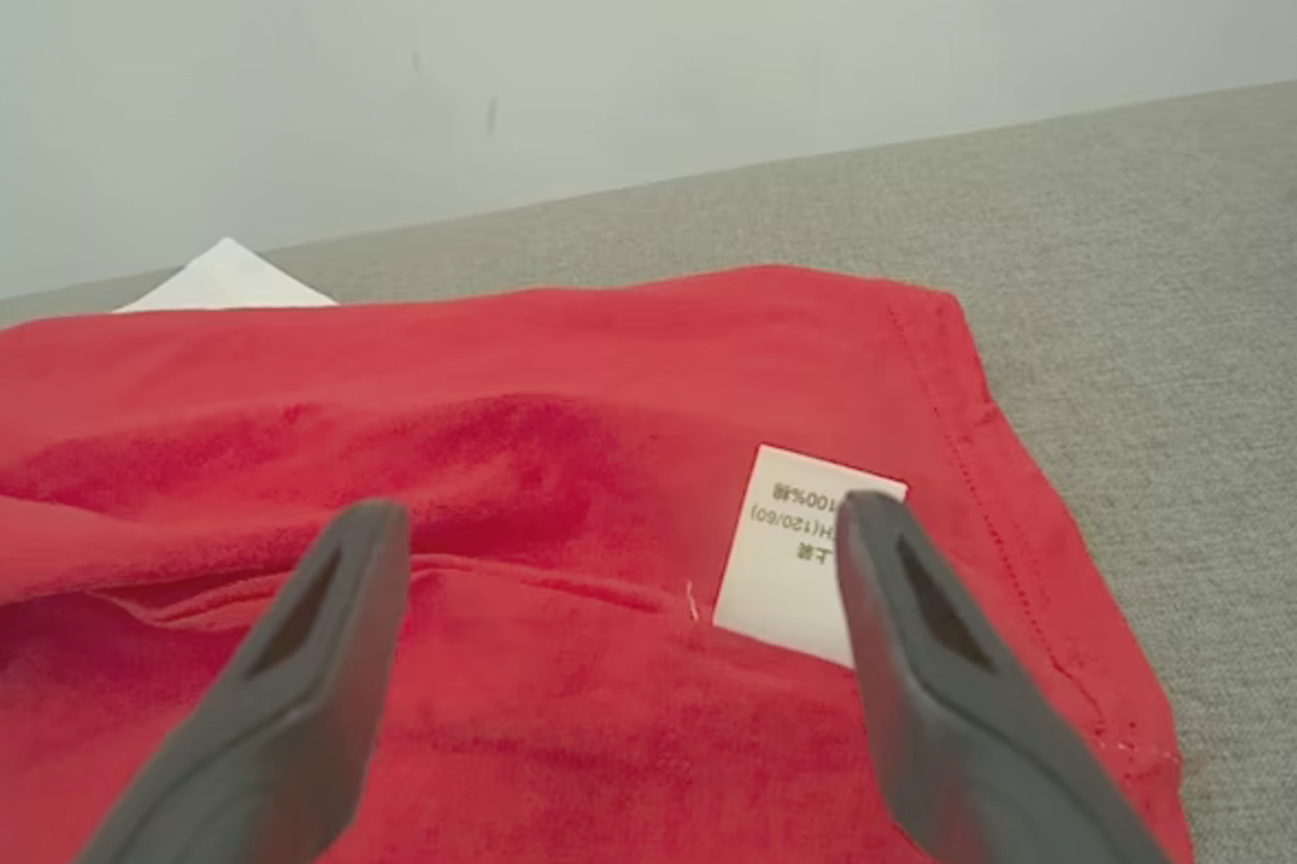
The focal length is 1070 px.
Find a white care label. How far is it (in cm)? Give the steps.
Position in the image: (779, 601)
Edge pixels: (779, 645), (833, 464)
Size in pixels = √((833 − 779)² + (645 − 464)²) = 189 px
Real size ≈ 3.2 cm
Depth = focal length × real size ÷ size in pixels = 1070 × 3.2 ÷ 189 = 18.1 cm
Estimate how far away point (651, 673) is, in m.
0.181
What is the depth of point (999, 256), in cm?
32.9
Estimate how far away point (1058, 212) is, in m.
0.352
